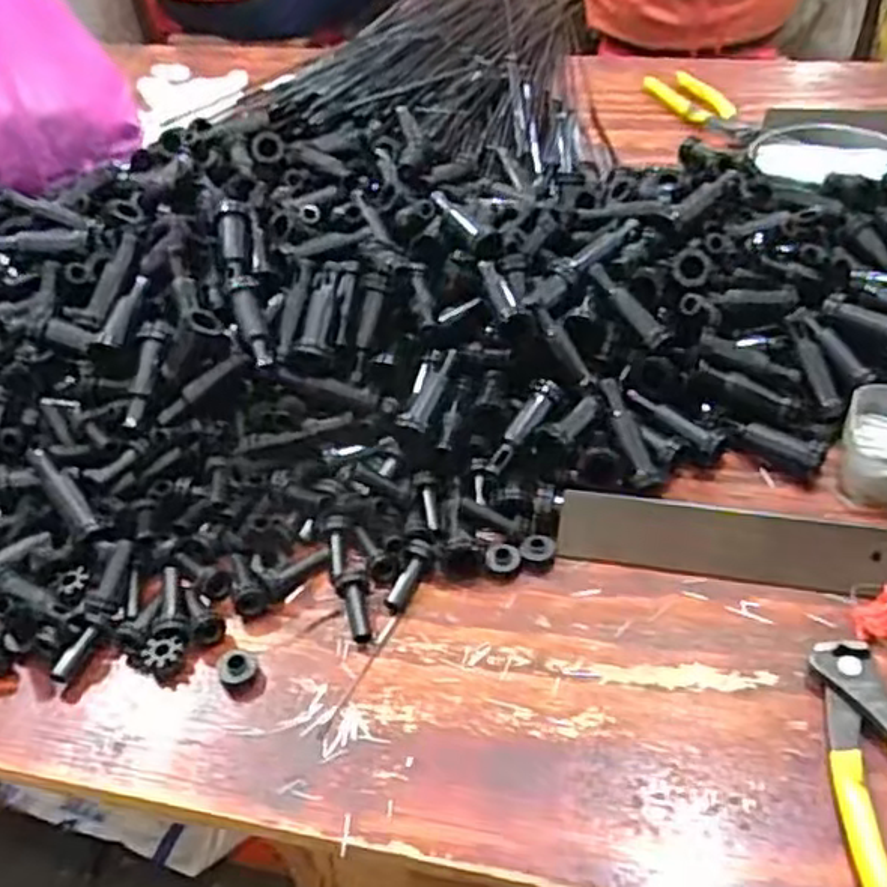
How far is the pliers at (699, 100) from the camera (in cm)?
89.5
